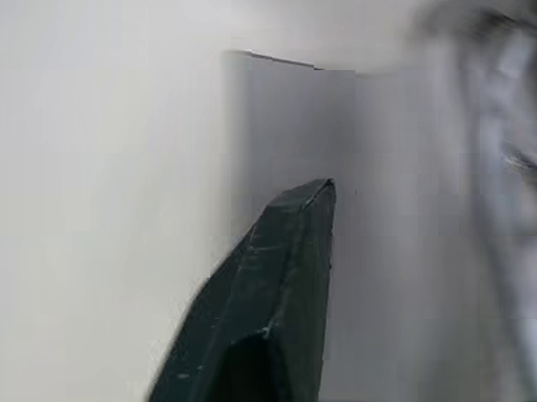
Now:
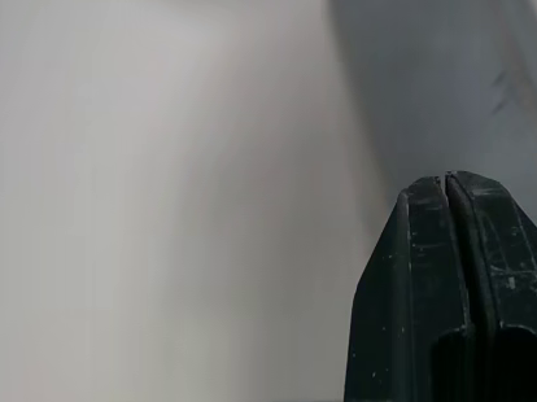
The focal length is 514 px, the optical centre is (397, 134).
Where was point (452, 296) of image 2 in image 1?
on the gripper
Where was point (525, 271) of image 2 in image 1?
on the gripper
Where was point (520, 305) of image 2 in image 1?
on the gripper
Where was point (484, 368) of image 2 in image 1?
on the gripper
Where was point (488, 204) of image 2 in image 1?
on the gripper
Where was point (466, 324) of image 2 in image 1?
on the gripper
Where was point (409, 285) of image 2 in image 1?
on the gripper
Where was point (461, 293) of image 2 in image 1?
on the gripper
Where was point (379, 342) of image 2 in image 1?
on the gripper
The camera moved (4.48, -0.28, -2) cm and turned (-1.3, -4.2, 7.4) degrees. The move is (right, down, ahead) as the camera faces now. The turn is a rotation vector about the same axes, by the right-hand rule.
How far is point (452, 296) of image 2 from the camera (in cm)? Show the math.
In image 1: it moves with the camera, so can't triangulate
Depth by eye ≈ 6.3 cm
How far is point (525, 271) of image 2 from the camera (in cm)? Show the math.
In image 1: it moves with the camera, so can't triangulate
Depth by eye ≈ 6.7 cm
